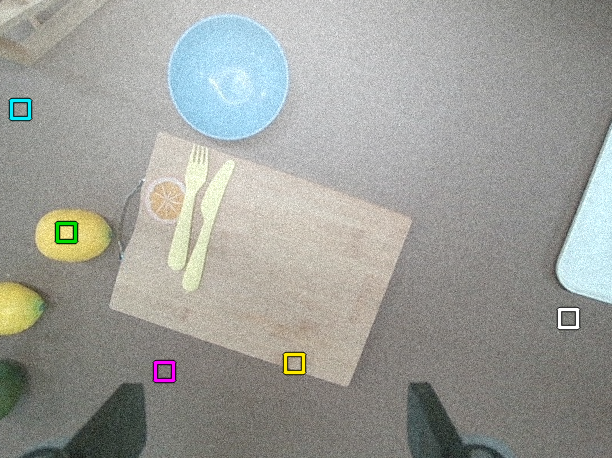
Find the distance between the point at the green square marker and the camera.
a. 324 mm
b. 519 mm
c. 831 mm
b
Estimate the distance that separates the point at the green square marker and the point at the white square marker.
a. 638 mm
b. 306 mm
a
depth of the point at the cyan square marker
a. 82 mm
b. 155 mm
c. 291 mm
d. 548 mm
d
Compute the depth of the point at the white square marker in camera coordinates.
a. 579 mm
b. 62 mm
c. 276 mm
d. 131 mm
a
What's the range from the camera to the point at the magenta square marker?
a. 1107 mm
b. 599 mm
b
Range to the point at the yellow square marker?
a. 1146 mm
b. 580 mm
b
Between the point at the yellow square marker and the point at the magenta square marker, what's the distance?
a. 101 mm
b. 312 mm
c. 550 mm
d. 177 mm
d
